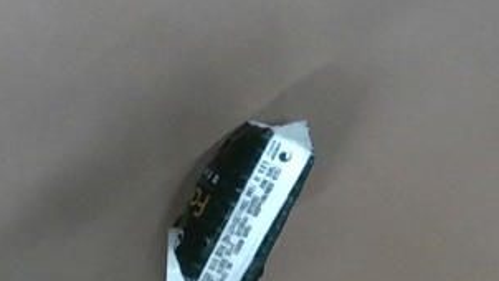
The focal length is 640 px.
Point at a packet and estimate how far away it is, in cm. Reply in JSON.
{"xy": [242, 210], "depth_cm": 27.4}
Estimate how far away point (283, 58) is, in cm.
29.8
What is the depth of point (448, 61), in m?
0.302
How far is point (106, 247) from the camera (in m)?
0.325
